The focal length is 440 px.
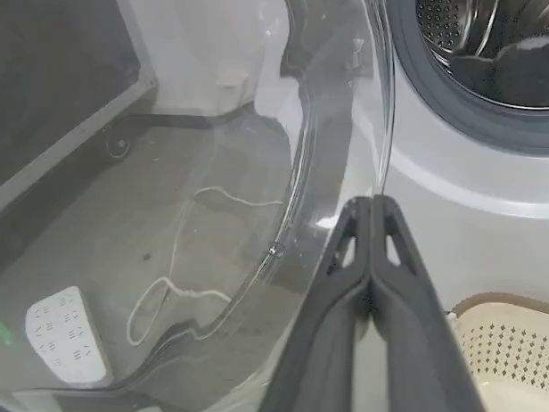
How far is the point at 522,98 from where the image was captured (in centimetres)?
49.6

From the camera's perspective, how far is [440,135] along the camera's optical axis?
1.543 ft

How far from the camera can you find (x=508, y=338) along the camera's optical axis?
0.52 metres

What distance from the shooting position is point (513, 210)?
477mm

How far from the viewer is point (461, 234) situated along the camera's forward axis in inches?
20.72

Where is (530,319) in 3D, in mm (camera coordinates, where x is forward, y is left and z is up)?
(484, -307, -142)

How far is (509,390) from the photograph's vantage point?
541mm

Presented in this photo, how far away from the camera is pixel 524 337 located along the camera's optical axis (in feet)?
1.65

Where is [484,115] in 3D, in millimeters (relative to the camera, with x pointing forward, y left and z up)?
(443, -228, 100)

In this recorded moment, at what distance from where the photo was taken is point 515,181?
1.526ft

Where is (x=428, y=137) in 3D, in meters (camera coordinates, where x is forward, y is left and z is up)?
(0.479, -0.175, 0.078)

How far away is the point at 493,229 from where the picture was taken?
50.1 centimetres
